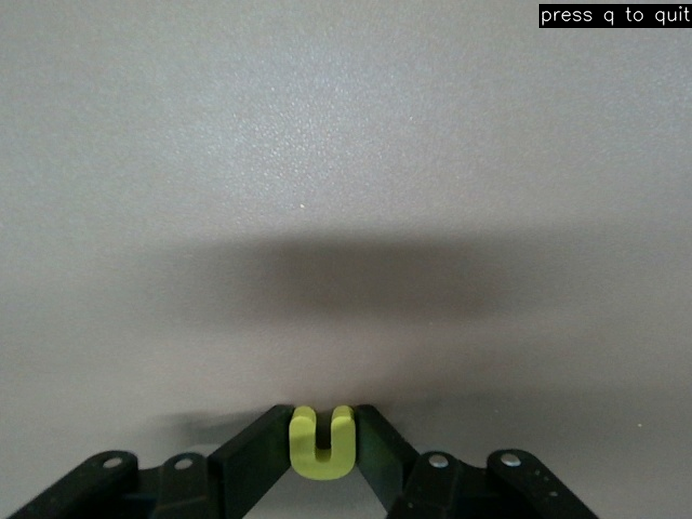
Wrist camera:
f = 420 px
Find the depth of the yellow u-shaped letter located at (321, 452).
about 14.5 centimetres

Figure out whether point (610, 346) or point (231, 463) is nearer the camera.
point (231, 463)

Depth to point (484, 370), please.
about 14.6 centimetres

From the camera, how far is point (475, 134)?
about 13.4 centimetres

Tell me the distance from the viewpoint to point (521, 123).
about 13.4 centimetres

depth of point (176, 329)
about 14.3 centimetres

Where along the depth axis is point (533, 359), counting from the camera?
about 14.6 centimetres

